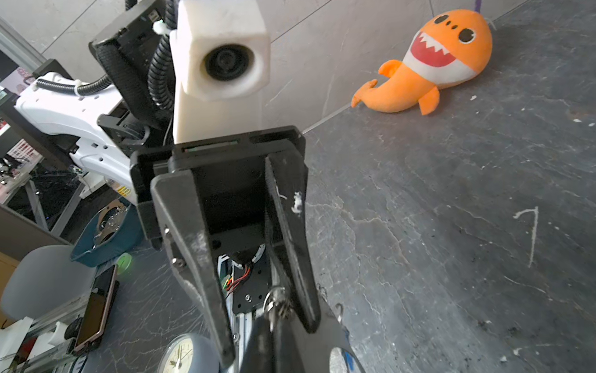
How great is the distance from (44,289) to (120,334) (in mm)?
542

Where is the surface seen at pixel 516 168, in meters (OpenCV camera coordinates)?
(0.270, -0.024, 0.391)

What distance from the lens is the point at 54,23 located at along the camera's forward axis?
52.4cm

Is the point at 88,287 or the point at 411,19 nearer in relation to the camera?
the point at 411,19

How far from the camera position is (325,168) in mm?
567

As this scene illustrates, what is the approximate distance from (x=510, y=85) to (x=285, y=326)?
52.8cm

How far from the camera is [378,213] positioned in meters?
0.454

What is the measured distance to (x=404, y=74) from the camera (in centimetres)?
50.7

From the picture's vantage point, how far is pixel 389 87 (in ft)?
1.729

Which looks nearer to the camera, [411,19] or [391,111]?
[391,111]

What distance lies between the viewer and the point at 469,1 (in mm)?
615

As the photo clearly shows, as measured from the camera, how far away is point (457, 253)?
369mm

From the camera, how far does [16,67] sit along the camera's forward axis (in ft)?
2.150

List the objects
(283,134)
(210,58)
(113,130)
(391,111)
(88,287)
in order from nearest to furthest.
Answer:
(210,58), (283,134), (113,130), (391,111), (88,287)

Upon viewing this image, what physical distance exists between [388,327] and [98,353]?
1.891 feet

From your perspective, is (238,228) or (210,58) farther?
(238,228)

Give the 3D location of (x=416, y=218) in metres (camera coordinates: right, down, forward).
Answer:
(0.158, 0.038, 0.419)

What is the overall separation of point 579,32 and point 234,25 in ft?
1.928

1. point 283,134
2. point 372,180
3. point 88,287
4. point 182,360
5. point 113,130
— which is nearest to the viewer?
point 283,134

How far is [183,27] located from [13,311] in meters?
1.169

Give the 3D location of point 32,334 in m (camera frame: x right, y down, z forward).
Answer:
(-0.694, 0.359, 0.744)

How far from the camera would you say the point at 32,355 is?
2.257ft

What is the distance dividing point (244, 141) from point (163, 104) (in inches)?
2.16
